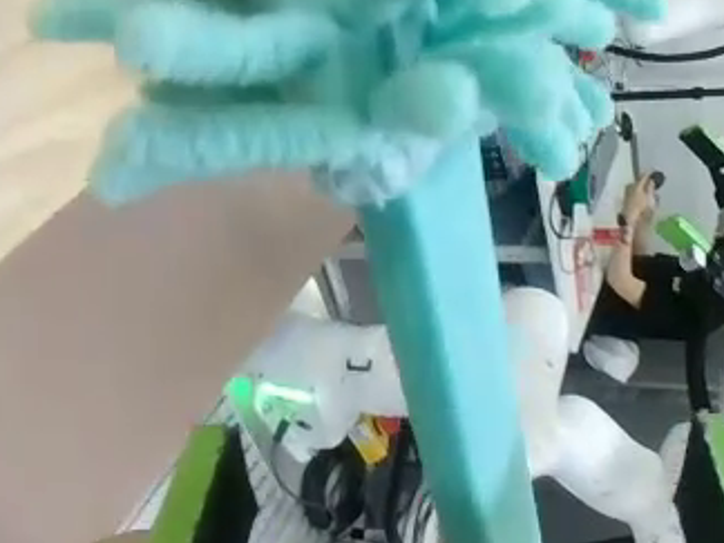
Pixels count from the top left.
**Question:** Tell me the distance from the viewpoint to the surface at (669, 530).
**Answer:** approx. 96.7 centimeters

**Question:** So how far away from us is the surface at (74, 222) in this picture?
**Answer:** approx. 63.5 centimeters

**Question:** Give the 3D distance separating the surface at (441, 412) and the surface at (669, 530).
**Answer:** approx. 97.8 centimeters

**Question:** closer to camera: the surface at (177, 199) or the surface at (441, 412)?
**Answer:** the surface at (441, 412)

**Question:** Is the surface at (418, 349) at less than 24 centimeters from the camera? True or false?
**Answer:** true

